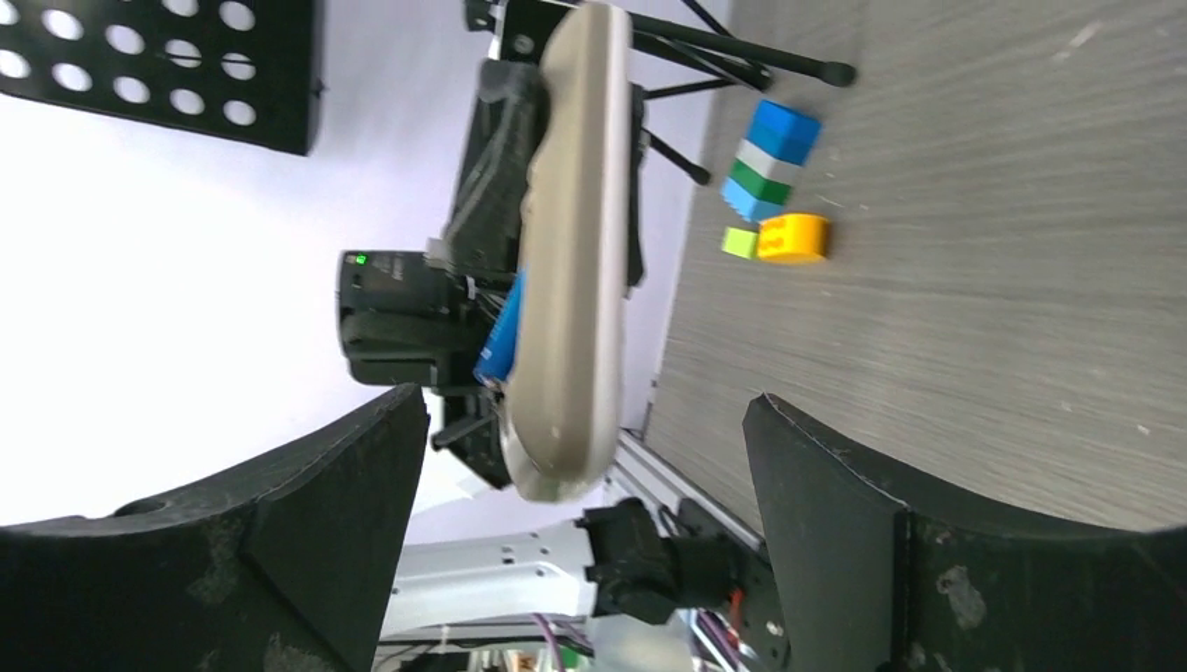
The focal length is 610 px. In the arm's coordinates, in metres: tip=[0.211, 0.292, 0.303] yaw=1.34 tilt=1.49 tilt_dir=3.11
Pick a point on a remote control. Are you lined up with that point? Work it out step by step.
Remote control: at (569, 254)
Where the gripper would land, going straight down: right of the image
Gap right in the image ≈ 0.028 m, ignoring height (the point only appears left of the landing spot because of the viewpoint)
Gap up in the image ≈ 0.023 m
Image right, in the arm's axes = (cos(yaw), sin(yaw)) = (cos(1.34), sin(1.34)) = (0.229, 0.973)
Image up, in the arm's axes = (-sin(yaw), cos(yaw)) = (-0.973, 0.229)
Move = gap right · image right + gap up · image up = 0.028 · (0.229, 0.973) + 0.023 · (-0.973, 0.229) = (-0.016, 0.033) m
Goal = tip + move = (0.211, 0.292) + (-0.016, 0.033) = (0.195, 0.325) m
Distance to move = √((-0.016)² + 0.033²) = 0.037 m
Lined up (within 0.02 m)? 0.037 ≥ 0.02, so no
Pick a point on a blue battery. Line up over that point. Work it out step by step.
Blue battery: at (501, 325)
Where the gripper would land, going straight down: right of the image
Gap right in the image ≈ -0.004 m
Gap up in the image ≈ 0.021 m
Image right, in the arm's axes = (cos(yaw), sin(yaw)) = (cos(1.34), sin(1.34)) = (0.229, 0.973)
Image up, in the arm's axes = (-sin(yaw), cos(yaw)) = (-0.973, 0.229)
Move = gap right · image right + gap up · image up = -0.004 · (0.229, 0.973) + 0.021 · (-0.973, 0.229) = (-0.021, 0.001) m
Goal = tip + move = (0.211, 0.292) + (-0.021, 0.001) = (0.190, 0.293) m
Distance to move = √((-0.021)² + 0.001²) = 0.021 m
Lined up already (within 0.02 m)? 0.021 ≥ 0.02, so no
